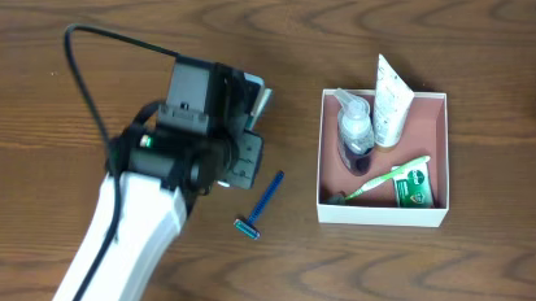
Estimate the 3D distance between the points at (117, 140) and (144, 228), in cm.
10.1
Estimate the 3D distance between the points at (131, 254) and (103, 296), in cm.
3.8
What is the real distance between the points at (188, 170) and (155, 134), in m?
0.049
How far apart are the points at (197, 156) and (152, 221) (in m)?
0.077
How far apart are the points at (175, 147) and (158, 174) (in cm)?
3.1
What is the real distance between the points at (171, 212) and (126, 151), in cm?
6.9
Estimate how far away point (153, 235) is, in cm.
48.5
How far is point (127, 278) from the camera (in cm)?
45.8
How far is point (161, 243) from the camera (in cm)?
50.5
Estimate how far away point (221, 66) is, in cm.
57.9
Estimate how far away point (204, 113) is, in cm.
57.4
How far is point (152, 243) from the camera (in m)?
0.487
